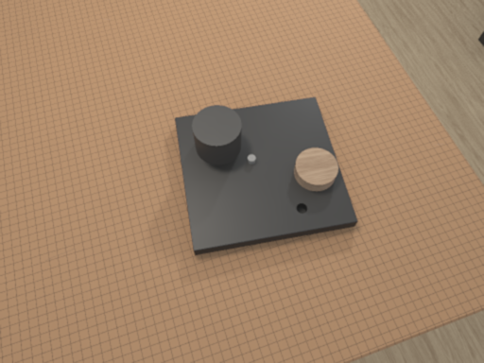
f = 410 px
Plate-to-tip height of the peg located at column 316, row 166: 0.014 m
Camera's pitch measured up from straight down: 27°
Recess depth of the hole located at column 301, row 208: 0.011 m
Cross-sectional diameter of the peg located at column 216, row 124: 0.051 m
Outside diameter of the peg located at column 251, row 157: 0.009 m
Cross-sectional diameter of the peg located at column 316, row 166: 0.044 m
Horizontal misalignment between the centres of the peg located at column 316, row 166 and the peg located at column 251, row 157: 0.069 m
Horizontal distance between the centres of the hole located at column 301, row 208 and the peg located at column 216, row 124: 0.115 m
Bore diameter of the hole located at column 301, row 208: 0.011 m
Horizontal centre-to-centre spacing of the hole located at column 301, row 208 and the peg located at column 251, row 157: 0.075 m
